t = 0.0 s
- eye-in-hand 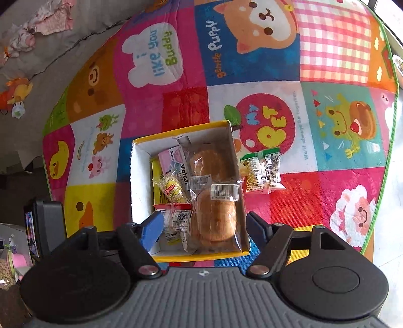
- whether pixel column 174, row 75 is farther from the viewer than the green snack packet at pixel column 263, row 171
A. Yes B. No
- A.
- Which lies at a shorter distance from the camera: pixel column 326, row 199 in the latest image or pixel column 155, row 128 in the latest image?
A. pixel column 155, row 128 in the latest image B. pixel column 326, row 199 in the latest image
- B.
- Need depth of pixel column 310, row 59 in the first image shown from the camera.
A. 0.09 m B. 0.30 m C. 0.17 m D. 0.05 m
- B.
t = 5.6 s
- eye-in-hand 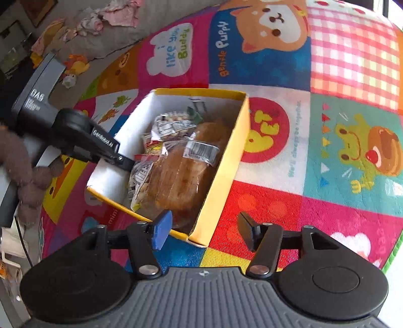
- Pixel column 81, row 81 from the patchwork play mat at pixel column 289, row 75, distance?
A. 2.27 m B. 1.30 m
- B.
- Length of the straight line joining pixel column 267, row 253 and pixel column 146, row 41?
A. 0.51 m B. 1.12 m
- A.
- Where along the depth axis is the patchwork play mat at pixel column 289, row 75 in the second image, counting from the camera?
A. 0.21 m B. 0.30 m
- B.
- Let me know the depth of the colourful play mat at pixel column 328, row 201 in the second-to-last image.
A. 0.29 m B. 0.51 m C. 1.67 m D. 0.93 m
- A.
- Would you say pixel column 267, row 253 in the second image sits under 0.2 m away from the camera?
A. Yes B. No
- A.
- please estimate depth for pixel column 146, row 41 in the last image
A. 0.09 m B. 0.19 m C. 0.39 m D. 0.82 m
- C.
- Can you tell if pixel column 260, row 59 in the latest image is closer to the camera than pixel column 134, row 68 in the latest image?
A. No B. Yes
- B.
